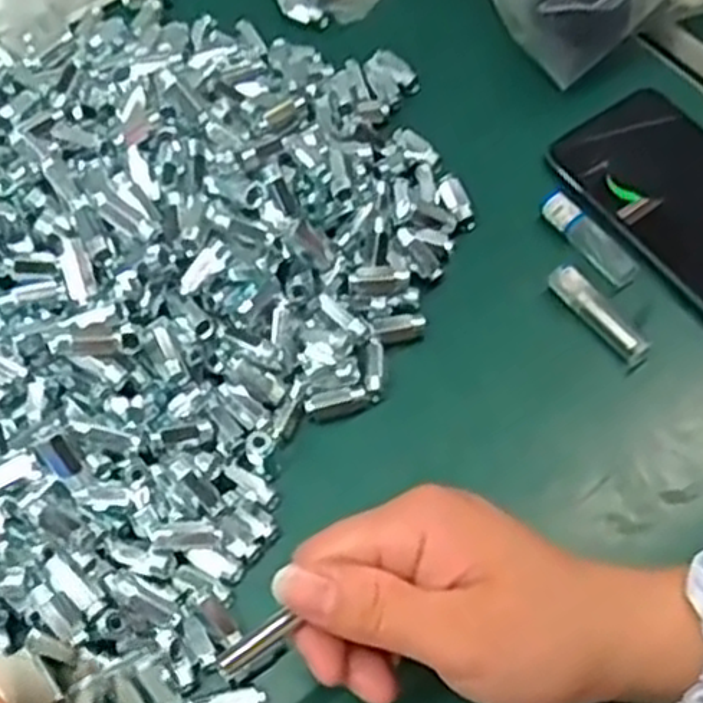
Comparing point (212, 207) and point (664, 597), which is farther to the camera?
point (212, 207)

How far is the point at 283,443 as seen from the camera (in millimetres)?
411

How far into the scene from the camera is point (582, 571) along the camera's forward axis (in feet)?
0.990

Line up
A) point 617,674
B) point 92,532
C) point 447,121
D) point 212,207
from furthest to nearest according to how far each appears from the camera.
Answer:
1. point 447,121
2. point 212,207
3. point 92,532
4. point 617,674

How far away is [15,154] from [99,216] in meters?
0.048

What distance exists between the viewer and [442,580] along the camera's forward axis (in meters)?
0.296

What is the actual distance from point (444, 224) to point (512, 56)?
123 mm

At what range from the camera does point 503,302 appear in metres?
0.447

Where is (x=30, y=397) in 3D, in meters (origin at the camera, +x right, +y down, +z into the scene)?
(-0.132, 0.020, 0.388)

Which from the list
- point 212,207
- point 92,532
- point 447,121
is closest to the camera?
point 92,532

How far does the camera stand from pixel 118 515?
14.72 inches

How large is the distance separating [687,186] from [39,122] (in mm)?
309

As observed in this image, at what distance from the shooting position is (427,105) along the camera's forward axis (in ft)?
1.674

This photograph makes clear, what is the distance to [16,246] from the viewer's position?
40.7 centimetres

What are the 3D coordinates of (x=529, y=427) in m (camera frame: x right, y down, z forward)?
(0.078, 0.034, 0.411)

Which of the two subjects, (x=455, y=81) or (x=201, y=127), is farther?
(x=455, y=81)

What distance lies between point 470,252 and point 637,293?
0.082m

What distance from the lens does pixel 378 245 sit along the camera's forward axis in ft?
1.465

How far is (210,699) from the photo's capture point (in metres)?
0.344

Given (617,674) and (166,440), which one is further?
(166,440)

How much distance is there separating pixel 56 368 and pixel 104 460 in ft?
0.144

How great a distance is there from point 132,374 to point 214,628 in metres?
0.114

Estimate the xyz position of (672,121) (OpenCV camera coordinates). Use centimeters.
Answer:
(16.1, -11.2, 49.7)
